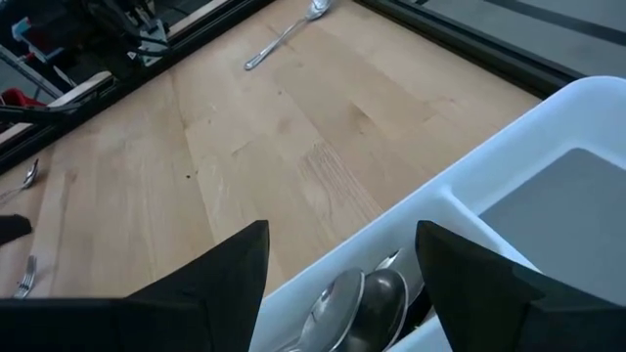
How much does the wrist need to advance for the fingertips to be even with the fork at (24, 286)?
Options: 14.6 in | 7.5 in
7.5 in
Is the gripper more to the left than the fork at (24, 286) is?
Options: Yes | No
No
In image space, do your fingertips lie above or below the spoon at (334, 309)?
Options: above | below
above
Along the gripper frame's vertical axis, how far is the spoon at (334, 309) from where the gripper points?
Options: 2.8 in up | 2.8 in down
2.8 in down
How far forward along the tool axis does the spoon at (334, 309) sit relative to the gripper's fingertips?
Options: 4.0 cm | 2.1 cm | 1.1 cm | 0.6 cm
4.0 cm
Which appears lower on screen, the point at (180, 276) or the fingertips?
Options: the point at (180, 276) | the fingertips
the point at (180, 276)
